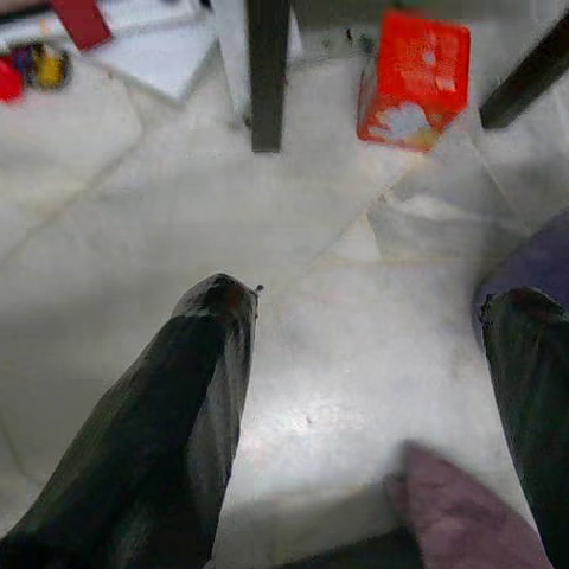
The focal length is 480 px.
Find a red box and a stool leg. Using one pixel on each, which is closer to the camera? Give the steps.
Red box: pixel (414, 81), depth ≈ 57.7 cm
Stool leg: pixel (268, 71), depth ≈ 47.0 cm
Compare the depths: 47.0 < 57.7
Answer: stool leg
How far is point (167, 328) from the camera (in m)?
0.073
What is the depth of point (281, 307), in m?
0.642
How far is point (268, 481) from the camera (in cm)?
60.7
